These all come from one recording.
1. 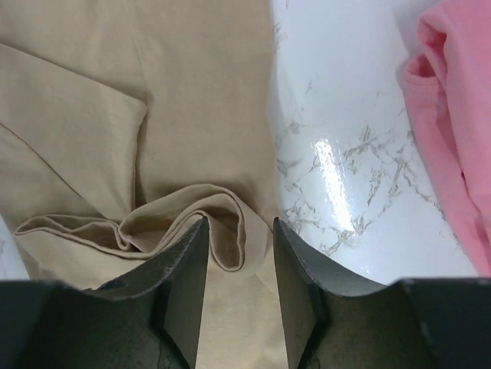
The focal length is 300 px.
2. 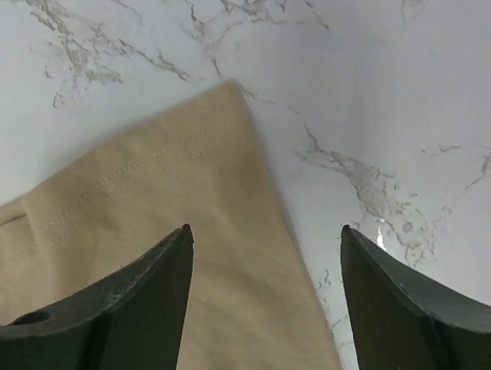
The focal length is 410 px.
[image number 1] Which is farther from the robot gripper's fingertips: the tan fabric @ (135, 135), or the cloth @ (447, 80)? cloth
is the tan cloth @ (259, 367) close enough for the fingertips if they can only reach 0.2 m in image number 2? Yes.
